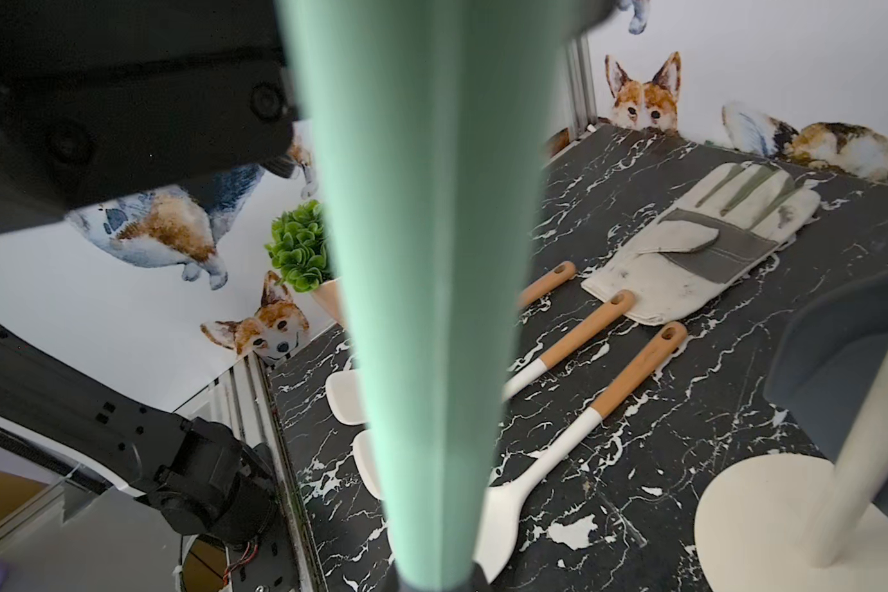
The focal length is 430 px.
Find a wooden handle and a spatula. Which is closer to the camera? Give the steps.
Wooden handle: at (673, 334), depth ≈ 44.3 cm
Spatula: at (506, 497), depth ≈ 39.7 cm
Depths: 39.7 < 44.3
Answer: spatula
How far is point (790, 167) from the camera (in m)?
0.524
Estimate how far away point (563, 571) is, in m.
0.354
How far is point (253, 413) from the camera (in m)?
0.644
